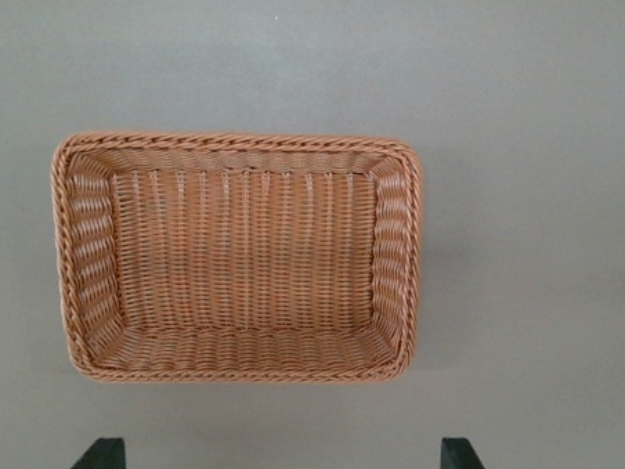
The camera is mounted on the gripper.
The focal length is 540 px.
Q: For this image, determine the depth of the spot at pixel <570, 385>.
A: 61.8 centimeters
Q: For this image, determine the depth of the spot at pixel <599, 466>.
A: 63.9 centimeters
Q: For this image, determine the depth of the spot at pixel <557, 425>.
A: 62.7 centimeters
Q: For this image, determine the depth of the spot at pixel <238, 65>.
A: 53.9 centimeters
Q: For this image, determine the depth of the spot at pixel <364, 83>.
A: 54.7 centimeters
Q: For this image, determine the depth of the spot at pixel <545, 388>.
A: 61.7 centimeters
